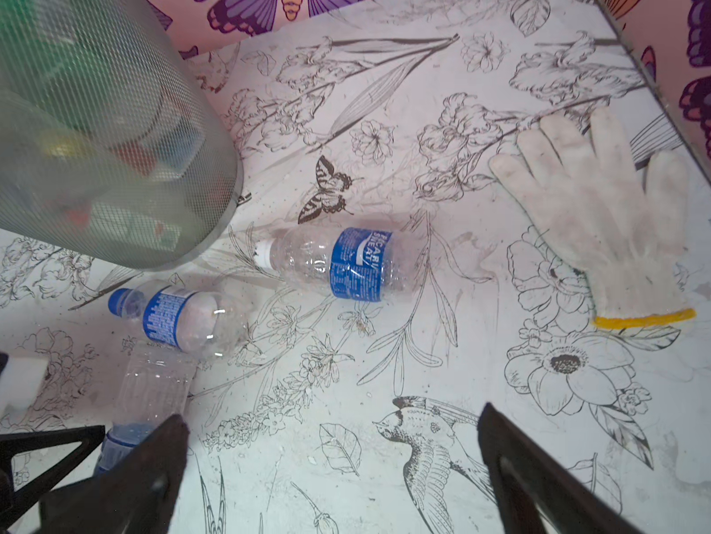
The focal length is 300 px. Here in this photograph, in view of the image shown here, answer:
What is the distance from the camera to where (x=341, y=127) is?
0.385m

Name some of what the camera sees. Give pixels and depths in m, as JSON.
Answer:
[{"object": "white-capped bottle", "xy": [356, 264], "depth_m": 0.263}, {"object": "white glove", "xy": [597, 207], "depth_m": 0.309}]

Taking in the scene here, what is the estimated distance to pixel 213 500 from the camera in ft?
0.909

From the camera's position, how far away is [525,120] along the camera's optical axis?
1.154ft

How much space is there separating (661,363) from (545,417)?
10.1 cm

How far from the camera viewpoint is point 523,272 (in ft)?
0.996

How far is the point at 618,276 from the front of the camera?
0.933 ft

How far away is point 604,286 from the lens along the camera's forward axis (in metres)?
0.284

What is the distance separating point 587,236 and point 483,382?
0.162 meters

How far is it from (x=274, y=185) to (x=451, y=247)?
0.223m

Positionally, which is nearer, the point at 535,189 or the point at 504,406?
the point at 504,406

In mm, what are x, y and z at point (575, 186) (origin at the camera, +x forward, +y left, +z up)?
(318, -218, 76)

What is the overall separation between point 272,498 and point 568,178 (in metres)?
0.407

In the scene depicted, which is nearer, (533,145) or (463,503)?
(463,503)

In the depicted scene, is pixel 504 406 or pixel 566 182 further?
pixel 566 182

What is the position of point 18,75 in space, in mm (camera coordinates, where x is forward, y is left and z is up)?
(150, 188, 99)

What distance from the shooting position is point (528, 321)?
0.951ft

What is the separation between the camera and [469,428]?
0.886 ft
